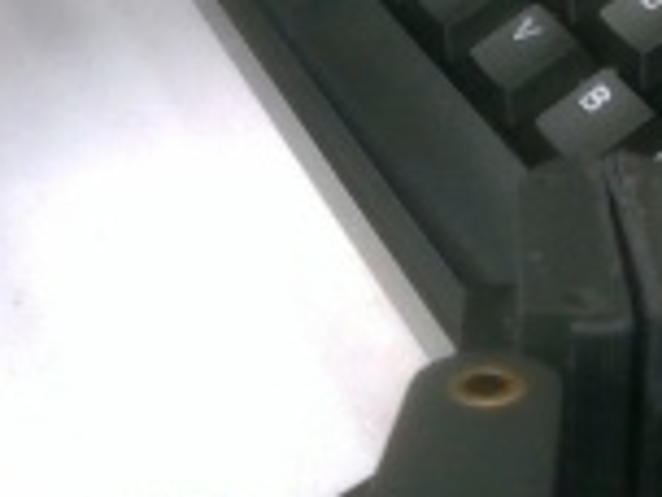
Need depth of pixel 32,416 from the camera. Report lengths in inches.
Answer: Approximately 6.9 inches
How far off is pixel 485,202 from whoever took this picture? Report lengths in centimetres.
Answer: Approximately 13.7 centimetres
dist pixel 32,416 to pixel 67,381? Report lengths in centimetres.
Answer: Approximately 0.8 centimetres
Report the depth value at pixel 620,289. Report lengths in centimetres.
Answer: Approximately 7.6 centimetres
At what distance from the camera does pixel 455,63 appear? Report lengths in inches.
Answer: Approximately 6.1 inches
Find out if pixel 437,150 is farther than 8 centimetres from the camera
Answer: Yep
